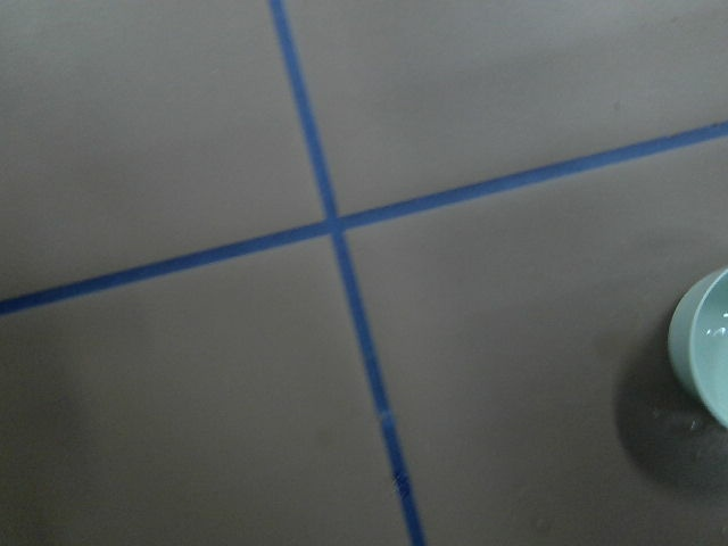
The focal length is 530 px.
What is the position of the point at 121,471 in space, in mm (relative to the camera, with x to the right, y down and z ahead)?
(-167, 134, 363)

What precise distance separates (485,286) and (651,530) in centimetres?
20.1

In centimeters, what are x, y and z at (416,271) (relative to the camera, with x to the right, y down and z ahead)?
(3.6, -0.3, 36.2)

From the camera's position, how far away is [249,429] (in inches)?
14.25

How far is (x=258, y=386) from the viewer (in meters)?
0.362

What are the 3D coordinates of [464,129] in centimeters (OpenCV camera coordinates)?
(6.9, -10.1, 36.3)

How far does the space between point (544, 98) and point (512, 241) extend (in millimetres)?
101

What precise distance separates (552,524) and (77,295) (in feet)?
1.183

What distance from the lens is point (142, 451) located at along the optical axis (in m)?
0.363

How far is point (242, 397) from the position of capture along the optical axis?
0.362 meters

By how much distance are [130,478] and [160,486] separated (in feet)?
0.072

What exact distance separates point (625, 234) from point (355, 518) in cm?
26.6

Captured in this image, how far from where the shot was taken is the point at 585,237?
36.1cm

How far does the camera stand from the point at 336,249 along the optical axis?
1.191 ft

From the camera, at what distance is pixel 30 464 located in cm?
36.3

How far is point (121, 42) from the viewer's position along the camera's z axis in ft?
1.202

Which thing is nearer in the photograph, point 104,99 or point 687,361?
point 687,361

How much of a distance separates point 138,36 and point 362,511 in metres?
0.362

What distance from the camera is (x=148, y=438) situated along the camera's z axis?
363mm

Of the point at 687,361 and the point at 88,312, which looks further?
the point at 88,312
